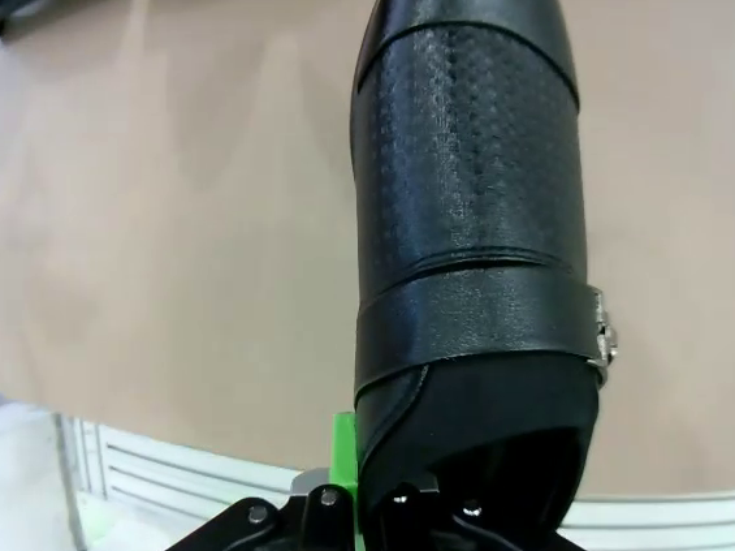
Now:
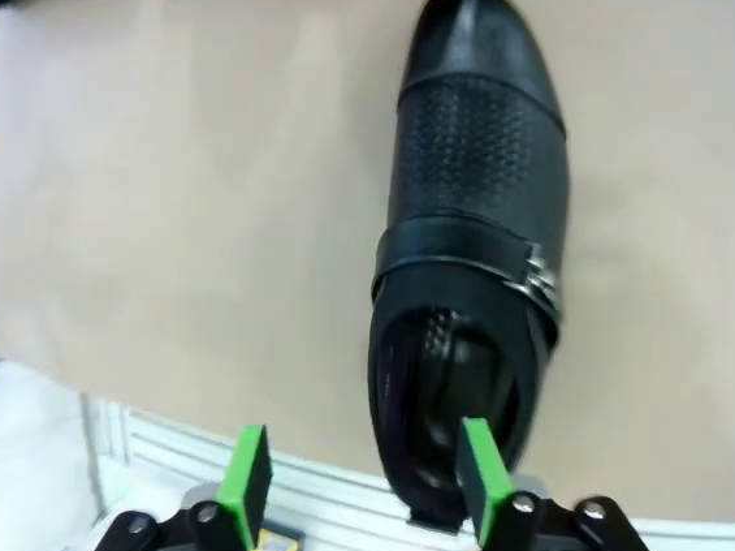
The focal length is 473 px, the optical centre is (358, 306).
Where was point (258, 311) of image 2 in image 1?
[232, 311]
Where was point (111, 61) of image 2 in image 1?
[92, 87]
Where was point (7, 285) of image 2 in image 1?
out of view
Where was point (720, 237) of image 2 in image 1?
[667, 202]
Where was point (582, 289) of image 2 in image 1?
hidden
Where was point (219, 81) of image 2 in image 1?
[193, 98]
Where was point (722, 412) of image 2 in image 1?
[695, 371]
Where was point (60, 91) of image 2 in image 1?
[43, 117]
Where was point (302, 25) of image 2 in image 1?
[269, 44]
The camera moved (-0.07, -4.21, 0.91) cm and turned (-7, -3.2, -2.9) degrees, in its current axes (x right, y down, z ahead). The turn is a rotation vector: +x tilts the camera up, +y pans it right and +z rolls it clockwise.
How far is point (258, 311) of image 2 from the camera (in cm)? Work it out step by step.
In image 1: (232, 311)
Lens distortion: small
With the camera's turn undone = (232, 311) rotated by (7, 3.2, 2.9) degrees = (261, 248)
Parallax in y = 248 - 311 = -63 px
Pixels from centre = 248 - 306 = -58 px
Depth = (focal length · move down - pixels from centre · move ahead) / parallax = (473 · (-4.21) - (-58) · 0.91) / (-63) = (-1991.33 - (-52.78)) / (-63) = -1938.55 / (-63) = 30.8 cm
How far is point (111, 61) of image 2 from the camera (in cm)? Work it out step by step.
In image 1: (92, 87)
Lens distortion: too large to triangulate
Depth by eye ≈ 30.0 cm
